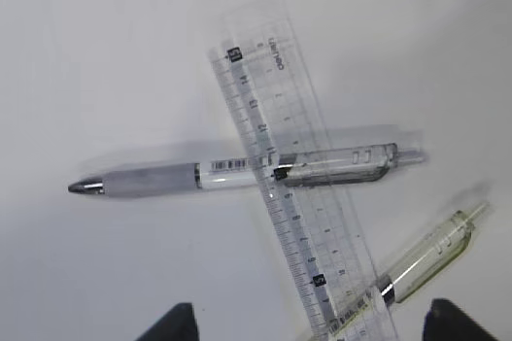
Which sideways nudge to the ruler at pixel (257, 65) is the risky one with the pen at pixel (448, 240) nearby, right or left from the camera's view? right
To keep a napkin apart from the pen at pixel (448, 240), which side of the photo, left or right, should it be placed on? left
